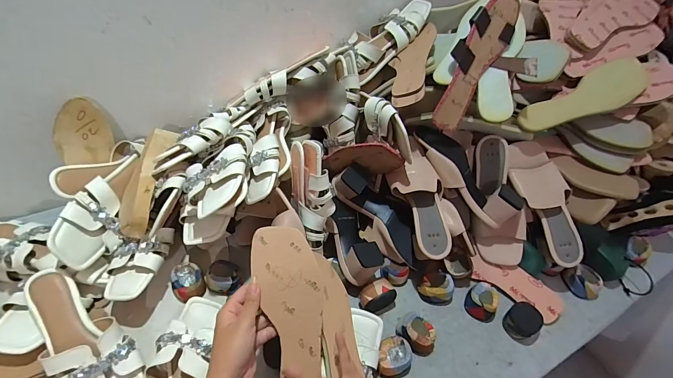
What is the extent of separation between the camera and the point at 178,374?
1.558 ft

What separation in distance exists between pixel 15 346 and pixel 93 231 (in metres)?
0.177

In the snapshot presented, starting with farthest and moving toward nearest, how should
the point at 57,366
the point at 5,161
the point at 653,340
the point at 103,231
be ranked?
the point at 653,340
the point at 5,161
the point at 103,231
the point at 57,366

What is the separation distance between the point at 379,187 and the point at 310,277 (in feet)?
0.976

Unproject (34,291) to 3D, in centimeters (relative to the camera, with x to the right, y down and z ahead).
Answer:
(-44.5, 15.1, 47.7)

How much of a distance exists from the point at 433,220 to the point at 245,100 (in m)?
0.407

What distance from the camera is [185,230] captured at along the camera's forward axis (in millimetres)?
551

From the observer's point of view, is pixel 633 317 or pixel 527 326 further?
pixel 633 317

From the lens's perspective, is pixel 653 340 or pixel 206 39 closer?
pixel 206 39

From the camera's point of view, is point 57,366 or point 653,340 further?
point 653,340

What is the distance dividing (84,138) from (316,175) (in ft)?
1.333

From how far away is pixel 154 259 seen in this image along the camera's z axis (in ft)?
1.685

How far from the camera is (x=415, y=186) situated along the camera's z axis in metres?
0.553

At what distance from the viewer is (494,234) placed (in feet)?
2.027

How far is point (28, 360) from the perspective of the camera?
473 mm

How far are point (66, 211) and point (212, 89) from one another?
32.6 cm

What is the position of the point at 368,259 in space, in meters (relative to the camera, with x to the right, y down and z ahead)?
(0.054, 0.120, 0.549)

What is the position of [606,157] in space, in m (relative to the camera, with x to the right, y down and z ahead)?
(0.493, -0.057, 0.591)

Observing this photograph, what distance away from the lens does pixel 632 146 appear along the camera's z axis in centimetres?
56.5

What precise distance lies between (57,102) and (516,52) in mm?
782

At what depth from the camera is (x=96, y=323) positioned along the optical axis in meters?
0.491

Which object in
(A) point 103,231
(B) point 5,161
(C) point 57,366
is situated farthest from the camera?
(B) point 5,161

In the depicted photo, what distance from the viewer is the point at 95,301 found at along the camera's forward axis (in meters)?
0.530
